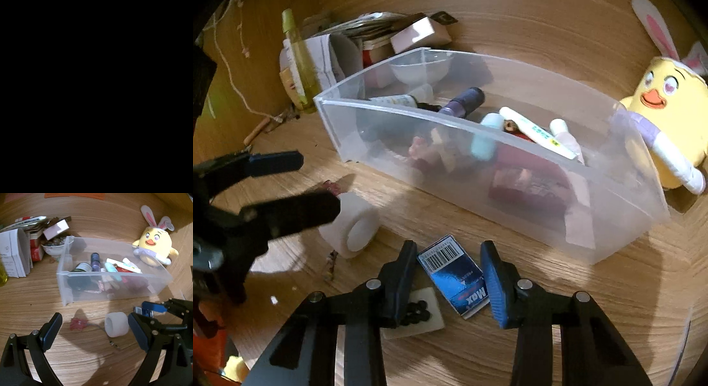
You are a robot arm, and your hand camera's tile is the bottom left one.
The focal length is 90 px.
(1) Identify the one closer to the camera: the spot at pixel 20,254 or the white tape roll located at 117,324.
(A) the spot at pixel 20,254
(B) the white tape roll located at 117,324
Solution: (B)
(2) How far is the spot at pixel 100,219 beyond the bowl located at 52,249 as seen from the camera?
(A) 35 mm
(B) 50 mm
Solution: (B)
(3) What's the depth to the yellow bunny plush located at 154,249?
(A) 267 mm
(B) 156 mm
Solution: (A)
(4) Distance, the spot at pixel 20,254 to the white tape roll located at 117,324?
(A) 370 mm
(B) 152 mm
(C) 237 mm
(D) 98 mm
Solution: (C)
